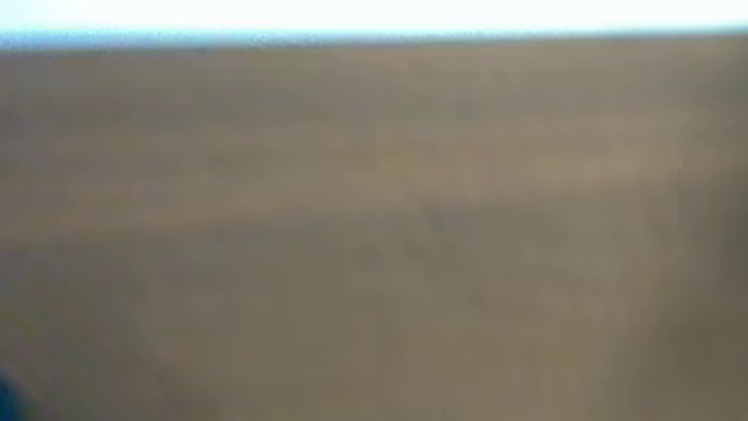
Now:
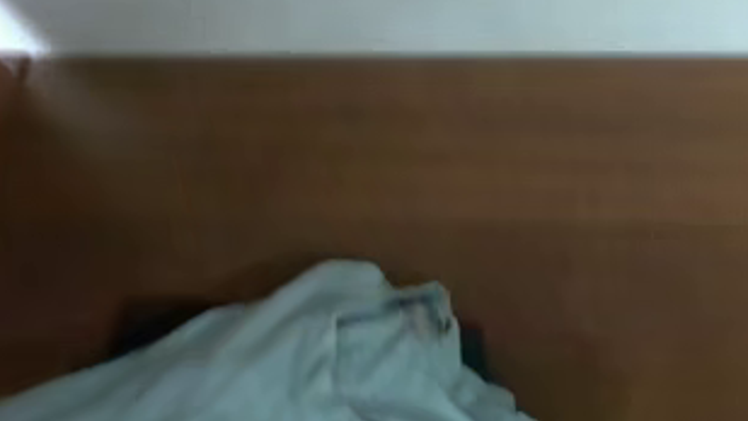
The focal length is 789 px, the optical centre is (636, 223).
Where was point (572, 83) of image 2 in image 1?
[124, 69]
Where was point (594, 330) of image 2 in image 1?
[175, 356]
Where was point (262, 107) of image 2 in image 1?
out of view
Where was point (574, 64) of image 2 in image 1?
[125, 46]
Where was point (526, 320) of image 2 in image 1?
[79, 359]
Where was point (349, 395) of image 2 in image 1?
out of view
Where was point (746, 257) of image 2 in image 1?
[357, 248]
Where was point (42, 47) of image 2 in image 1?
out of view
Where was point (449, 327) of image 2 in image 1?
out of view
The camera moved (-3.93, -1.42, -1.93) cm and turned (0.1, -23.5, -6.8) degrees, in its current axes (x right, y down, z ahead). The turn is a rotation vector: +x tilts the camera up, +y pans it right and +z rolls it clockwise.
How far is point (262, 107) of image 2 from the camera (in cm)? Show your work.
Match in image 1: out of view, so can't triangulate
Estimated depth ≈ 59.7 cm
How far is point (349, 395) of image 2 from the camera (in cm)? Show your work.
Match in image 1: out of view, so can't triangulate
Estimated depth ≈ 38.6 cm
